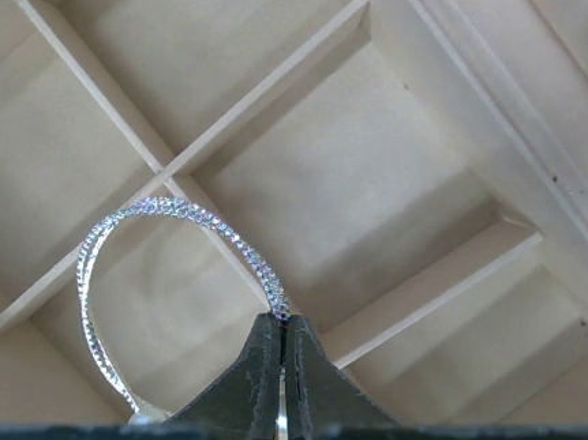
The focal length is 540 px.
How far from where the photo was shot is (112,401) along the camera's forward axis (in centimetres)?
20.0

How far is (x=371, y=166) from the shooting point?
19.1 centimetres

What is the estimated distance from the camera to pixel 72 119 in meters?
0.189

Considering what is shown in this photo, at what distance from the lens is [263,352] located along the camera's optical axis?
0.362 feet

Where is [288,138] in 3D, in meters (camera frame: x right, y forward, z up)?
(-0.002, 0.190, 0.029)

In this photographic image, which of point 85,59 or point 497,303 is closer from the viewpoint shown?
point 85,59

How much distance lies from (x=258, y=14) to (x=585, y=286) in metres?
0.140

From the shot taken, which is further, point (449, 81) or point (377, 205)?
point (377, 205)

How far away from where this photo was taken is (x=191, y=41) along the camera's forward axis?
18.6cm

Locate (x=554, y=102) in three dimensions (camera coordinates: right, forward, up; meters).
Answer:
(0.065, 0.135, 0.029)

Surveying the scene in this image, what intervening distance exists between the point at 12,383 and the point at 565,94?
181 mm

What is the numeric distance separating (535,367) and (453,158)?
8.6cm

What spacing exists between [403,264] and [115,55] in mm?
125

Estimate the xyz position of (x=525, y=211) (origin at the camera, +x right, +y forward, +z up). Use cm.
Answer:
(7.2, 16.6, 0.2)

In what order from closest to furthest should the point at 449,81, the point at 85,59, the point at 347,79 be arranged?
1. the point at 449,81
2. the point at 85,59
3. the point at 347,79

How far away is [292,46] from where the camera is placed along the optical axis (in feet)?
0.610

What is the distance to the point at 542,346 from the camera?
19.8 centimetres

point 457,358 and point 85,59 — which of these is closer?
point 85,59

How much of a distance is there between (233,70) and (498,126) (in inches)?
3.64

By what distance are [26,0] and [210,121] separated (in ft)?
0.212

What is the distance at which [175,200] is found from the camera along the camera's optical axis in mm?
143

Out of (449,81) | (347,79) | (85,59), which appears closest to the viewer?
(449,81)

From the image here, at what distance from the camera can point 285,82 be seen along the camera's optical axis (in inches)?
6.63
